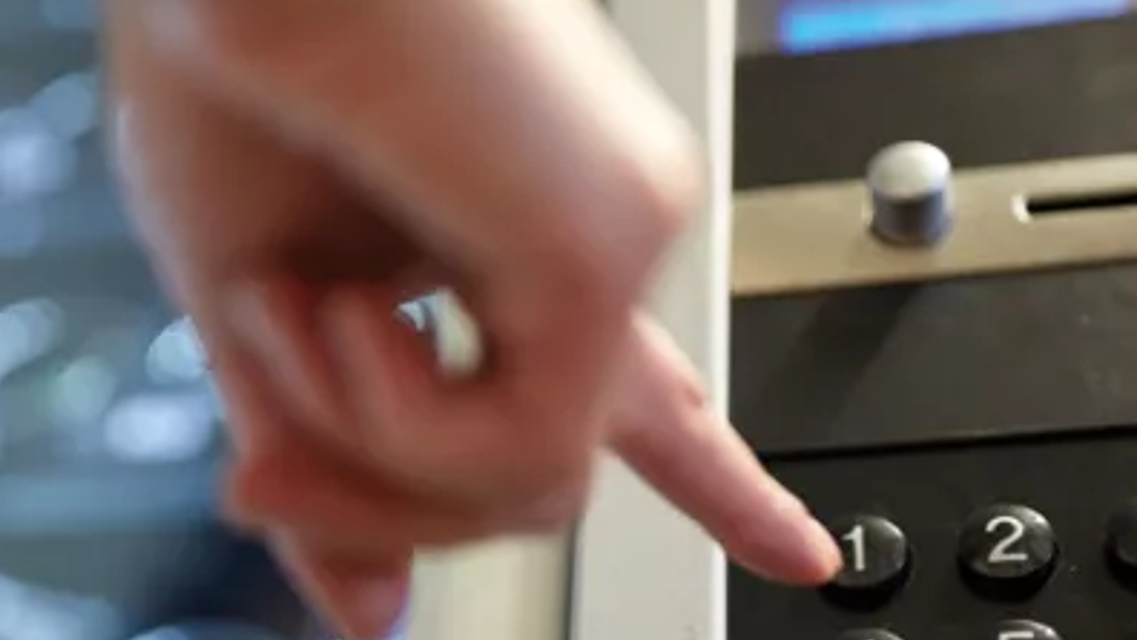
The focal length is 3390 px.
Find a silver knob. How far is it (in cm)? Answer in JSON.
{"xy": [911, 193], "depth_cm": 56.2}
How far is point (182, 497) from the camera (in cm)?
74.0
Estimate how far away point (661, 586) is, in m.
0.545
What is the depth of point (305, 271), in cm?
41.7
